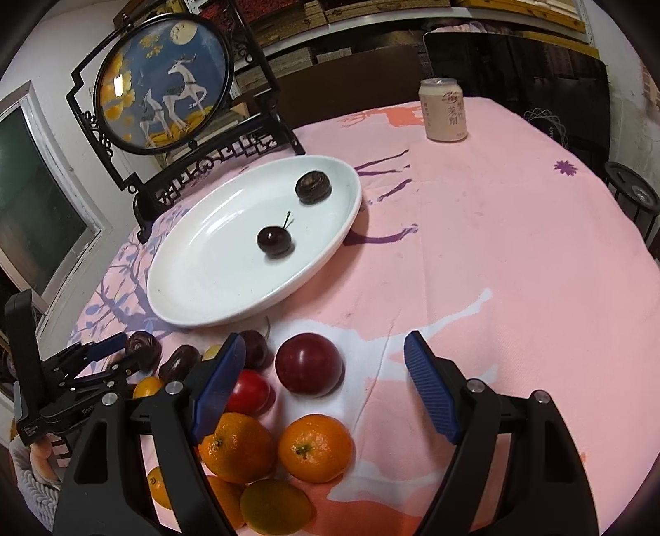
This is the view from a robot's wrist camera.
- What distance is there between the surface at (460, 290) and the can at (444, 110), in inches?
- I get 10.2 in.
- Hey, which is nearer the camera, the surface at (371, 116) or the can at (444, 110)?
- the can at (444, 110)
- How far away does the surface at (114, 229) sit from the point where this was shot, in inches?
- The surface at (114, 229) sits about 39.6 in away.
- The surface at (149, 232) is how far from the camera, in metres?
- I'd say 0.455 m.
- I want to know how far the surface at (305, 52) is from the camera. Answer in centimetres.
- Maybe 82.3 cm.
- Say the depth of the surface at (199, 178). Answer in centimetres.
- Looks like 52.6 cm.
